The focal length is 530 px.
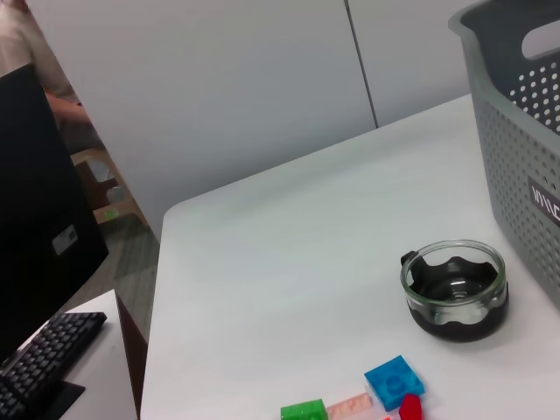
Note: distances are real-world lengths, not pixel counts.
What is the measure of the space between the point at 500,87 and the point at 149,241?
196.1cm

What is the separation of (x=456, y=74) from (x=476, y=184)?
0.28 m

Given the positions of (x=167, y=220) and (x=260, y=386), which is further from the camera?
(x=167, y=220)

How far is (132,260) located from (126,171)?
1421 millimetres

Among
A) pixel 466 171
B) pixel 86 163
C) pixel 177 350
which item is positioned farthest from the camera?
pixel 86 163

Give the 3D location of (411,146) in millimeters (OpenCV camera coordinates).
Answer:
(161, -85, 680)

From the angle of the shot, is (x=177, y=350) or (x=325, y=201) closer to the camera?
(x=177, y=350)

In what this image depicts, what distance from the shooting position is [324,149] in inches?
30.09

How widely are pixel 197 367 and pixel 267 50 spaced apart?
17.91 inches

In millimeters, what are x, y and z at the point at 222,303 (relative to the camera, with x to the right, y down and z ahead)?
(-64, 92, 541)

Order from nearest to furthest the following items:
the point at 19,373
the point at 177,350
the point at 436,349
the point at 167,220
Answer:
the point at 436,349, the point at 177,350, the point at 167,220, the point at 19,373

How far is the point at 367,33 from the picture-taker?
29.09 inches

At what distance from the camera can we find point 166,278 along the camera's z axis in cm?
61.7

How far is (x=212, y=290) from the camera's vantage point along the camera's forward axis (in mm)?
564

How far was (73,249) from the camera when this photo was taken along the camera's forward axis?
0.89 metres

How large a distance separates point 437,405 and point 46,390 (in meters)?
0.66

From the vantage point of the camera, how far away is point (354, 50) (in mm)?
750

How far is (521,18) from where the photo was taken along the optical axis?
1.478 feet

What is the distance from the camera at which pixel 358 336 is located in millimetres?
441

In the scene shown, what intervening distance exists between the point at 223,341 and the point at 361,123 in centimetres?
44.2

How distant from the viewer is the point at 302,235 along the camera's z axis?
0.59 m

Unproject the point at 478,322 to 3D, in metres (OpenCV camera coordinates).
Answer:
(0.137, 0.078, 0.380)

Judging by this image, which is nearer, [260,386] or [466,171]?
[260,386]
